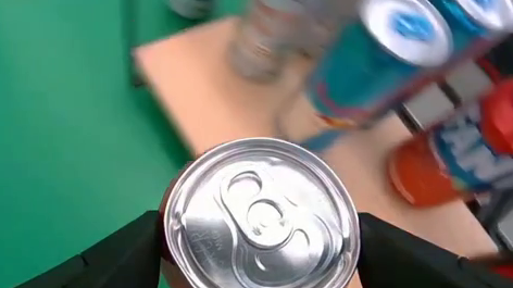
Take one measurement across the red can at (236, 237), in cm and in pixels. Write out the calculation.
True size ≈ 5.3 cm
Endpoints: (163, 242), (359, 231)
Size in the image = √((359 - 163)² + (242 - 231)²) = 196 px
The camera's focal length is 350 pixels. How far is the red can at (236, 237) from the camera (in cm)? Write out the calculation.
Depth = focal length · true size / size in the image = 350 · 5.3 / 196 = 9.5 cm
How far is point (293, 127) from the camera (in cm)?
26.9
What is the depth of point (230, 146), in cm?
10.4
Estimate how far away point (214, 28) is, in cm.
32.9
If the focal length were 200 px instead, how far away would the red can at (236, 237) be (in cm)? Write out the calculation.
Depth = focal length · true size / size in the image = 200 · 5.3 / 196 = 5.4 cm
